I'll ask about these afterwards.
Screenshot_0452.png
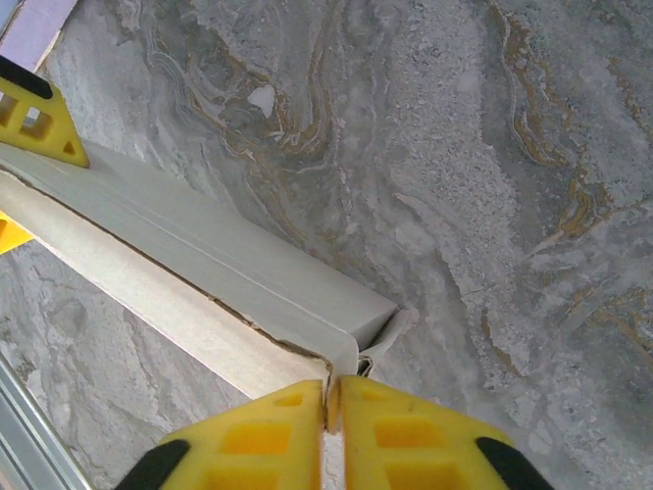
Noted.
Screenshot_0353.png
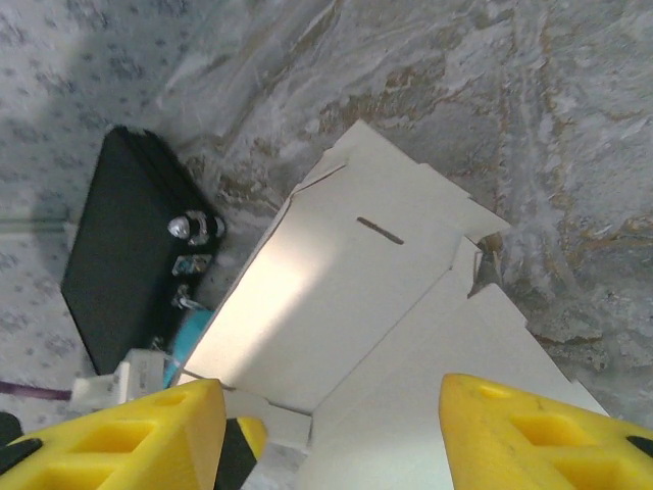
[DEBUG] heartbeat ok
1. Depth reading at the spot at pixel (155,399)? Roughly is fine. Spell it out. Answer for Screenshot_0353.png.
eighty millimetres
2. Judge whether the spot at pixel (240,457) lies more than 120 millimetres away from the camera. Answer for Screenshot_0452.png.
no
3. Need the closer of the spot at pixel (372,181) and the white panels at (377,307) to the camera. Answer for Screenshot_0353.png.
the spot at pixel (372,181)
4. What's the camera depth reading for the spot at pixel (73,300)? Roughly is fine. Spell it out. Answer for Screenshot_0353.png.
five hundred seventy-one millimetres
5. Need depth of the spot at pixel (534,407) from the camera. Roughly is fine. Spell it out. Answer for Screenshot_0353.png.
seventy-three millimetres
